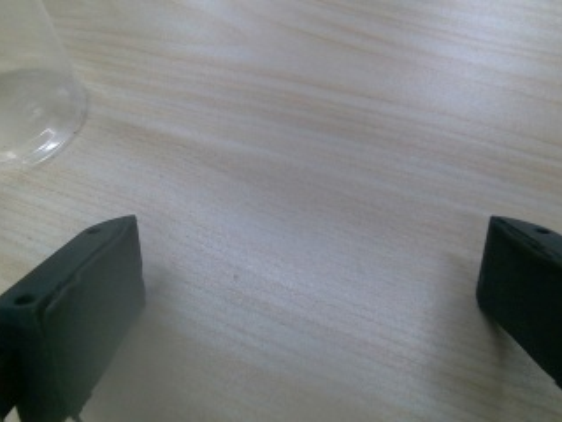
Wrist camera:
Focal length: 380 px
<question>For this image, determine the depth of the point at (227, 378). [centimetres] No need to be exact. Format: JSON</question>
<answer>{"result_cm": 10}</answer>
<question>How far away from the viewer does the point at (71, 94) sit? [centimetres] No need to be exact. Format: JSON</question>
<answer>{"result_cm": 14}</answer>
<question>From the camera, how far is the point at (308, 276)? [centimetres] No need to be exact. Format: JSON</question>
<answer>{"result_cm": 11}</answer>
